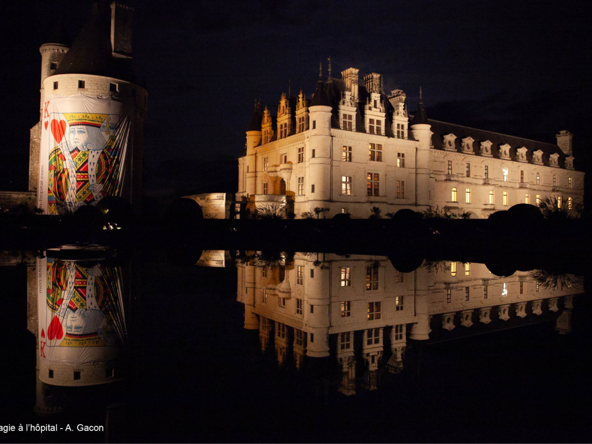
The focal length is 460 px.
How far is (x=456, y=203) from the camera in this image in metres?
44.8

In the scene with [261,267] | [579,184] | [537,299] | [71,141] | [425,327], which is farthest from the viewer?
[579,184]

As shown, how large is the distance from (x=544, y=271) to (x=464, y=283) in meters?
2.97

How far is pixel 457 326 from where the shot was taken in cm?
606

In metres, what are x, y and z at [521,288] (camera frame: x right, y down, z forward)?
(4.17, 1.23, 8.50)

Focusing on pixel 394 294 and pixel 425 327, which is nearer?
pixel 425 327

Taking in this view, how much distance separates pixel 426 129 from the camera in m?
40.5

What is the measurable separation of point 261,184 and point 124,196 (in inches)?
502

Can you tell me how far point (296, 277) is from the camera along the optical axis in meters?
10.5

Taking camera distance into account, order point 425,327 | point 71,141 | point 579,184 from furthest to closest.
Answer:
point 579,184 > point 71,141 > point 425,327

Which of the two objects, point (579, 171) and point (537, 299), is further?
point (579, 171)

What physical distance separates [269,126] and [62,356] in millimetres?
38702

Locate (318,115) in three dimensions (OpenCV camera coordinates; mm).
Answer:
(1676, -8003, 34821)

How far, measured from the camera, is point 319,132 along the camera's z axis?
3469 centimetres

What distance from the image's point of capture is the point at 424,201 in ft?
131

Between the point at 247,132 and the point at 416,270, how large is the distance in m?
34.8

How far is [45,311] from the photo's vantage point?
613 cm

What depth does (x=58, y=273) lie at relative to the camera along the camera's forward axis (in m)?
9.49

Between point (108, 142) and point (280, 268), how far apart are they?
23.9 m

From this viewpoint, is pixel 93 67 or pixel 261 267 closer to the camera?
pixel 261 267

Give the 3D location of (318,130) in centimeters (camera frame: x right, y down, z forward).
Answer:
(171, -687, 3473)

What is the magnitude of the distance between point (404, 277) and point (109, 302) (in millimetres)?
6106

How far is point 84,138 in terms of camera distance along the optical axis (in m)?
31.1
